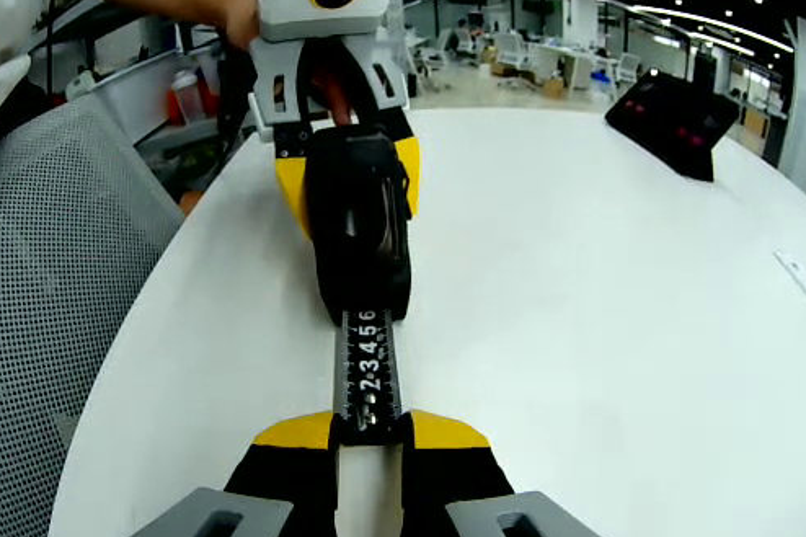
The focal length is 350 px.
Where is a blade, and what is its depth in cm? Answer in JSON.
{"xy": [369, 408], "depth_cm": 11.5}
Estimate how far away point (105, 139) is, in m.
0.239
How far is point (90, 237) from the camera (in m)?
0.208
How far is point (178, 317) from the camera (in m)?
0.187
